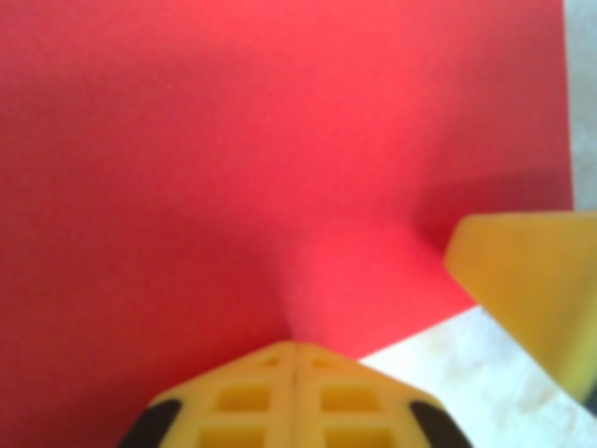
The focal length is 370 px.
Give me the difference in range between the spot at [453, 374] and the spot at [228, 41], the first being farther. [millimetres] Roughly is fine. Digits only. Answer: 50
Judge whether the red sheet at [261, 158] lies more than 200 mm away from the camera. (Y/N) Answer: N
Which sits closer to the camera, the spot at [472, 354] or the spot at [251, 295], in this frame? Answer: spot at [251, 295]
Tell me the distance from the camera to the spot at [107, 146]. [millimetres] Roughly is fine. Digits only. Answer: 70
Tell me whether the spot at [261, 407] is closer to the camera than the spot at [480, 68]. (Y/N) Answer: Y
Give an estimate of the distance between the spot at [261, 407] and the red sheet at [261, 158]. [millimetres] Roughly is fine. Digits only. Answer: 52
